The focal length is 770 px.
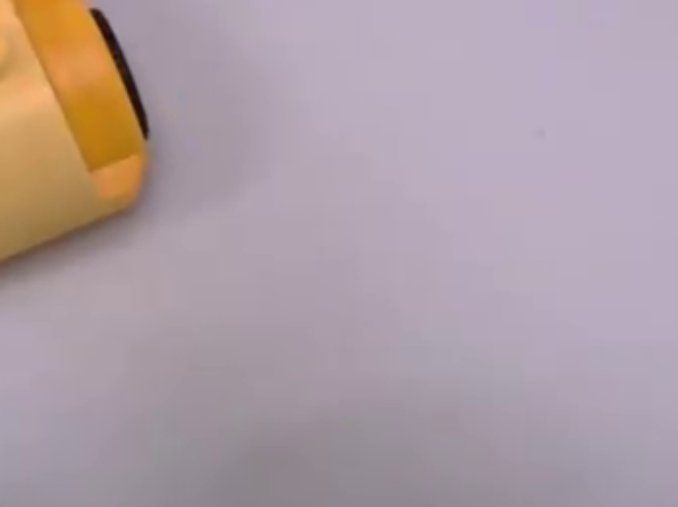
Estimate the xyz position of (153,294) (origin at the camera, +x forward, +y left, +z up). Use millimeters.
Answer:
(152, 37, -8)

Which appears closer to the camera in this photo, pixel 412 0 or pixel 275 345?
pixel 275 345

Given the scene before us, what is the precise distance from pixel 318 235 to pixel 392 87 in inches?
1.50

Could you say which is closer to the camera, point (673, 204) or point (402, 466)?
point (402, 466)

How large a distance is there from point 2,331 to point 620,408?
0.128 m

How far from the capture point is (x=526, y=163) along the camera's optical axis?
175 millimetres

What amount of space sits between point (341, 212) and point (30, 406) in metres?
0.074

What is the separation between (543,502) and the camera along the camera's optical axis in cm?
15.9

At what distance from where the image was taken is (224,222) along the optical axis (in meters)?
0.158

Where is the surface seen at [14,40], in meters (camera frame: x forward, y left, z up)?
(0.118, 0.051, 0.033)

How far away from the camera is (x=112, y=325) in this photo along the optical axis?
5.87 inches

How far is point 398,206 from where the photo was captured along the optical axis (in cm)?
16.7

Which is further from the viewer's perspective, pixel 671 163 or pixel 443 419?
pixel 671 163

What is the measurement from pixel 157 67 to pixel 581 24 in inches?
3.86

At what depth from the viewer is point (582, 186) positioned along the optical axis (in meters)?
0.177

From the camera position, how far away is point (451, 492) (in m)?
0.156

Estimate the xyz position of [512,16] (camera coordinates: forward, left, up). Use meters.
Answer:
(0.182, -0.039, 0.054)

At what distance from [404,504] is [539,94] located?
9.5 centimetres

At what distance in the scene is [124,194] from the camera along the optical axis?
13.8cm

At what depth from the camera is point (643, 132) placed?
18.3cm

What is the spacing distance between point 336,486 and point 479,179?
0.238 ft
